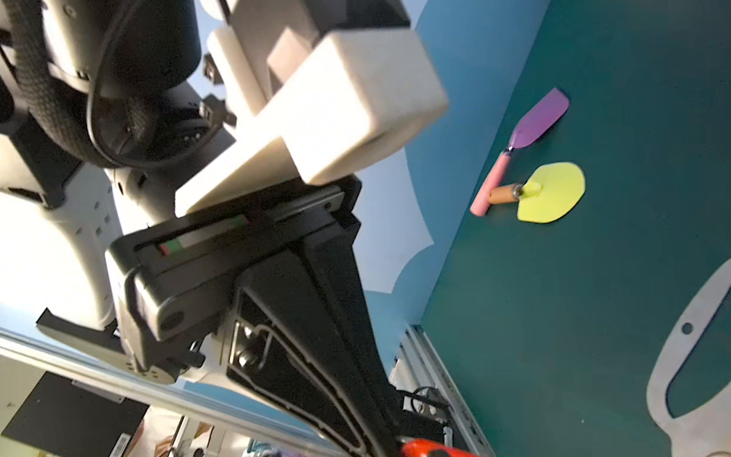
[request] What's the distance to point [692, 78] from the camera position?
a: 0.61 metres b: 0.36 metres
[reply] b
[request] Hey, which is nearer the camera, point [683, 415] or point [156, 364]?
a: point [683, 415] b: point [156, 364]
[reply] b
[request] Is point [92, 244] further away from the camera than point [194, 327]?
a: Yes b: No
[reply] a
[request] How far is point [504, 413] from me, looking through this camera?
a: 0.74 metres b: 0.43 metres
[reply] b
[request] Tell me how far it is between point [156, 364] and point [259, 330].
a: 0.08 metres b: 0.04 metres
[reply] b
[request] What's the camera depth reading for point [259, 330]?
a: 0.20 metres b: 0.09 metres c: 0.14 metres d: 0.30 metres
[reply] c
